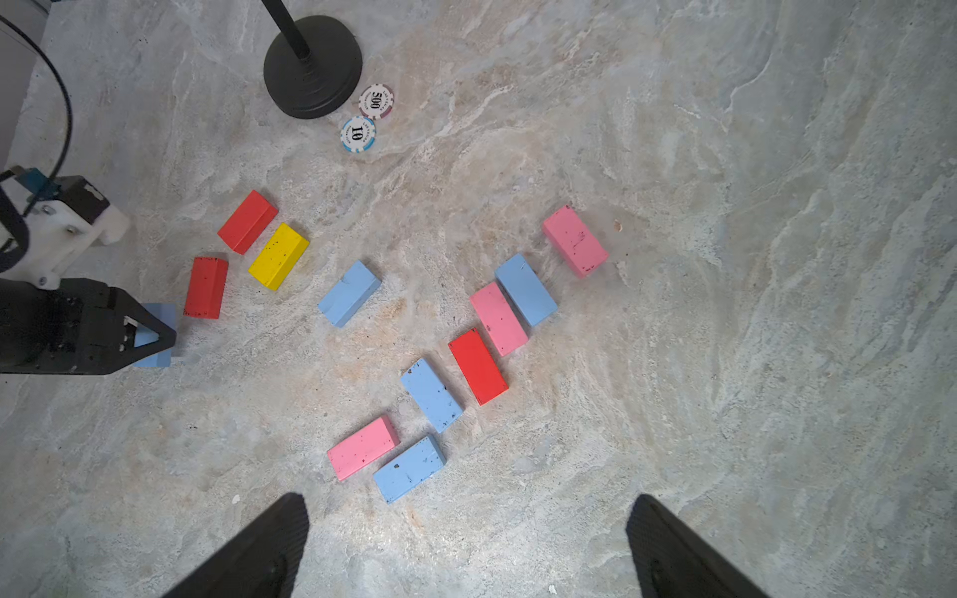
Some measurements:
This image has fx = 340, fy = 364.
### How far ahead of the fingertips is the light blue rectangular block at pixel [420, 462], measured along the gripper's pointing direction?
14.8 centimetres

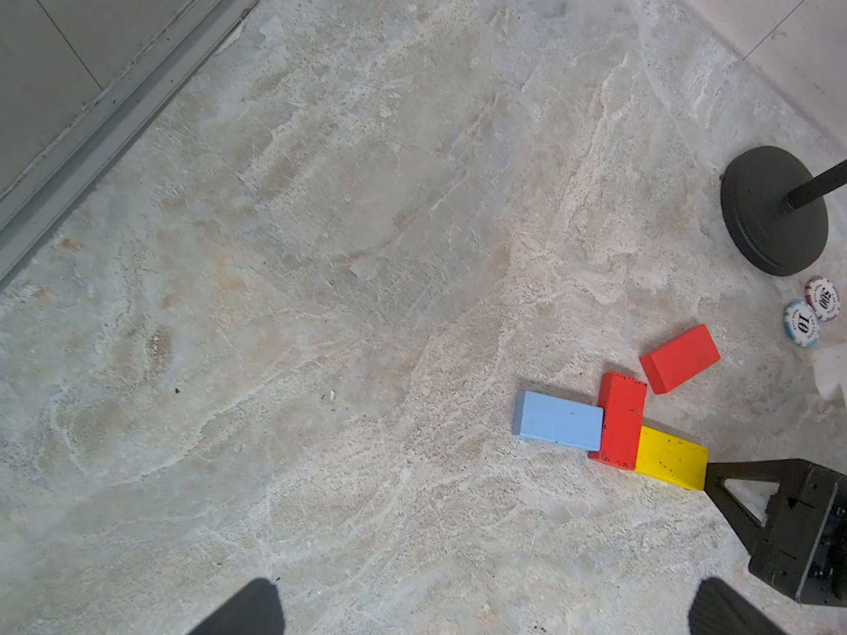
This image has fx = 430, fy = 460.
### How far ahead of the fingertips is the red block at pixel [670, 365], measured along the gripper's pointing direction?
21.1 centimetres

